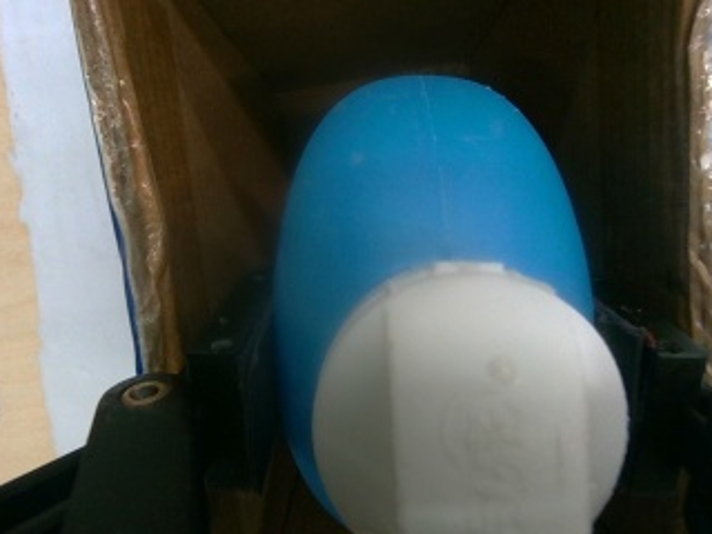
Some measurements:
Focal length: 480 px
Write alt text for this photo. A blue bottle with a white cap sits between black gripper jaws over an open cardboard box.
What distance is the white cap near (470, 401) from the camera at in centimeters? 5.3
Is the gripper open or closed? The gripper is partly open, with its jaws on either side of an object.
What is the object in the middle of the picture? A blue bottle with a white cap
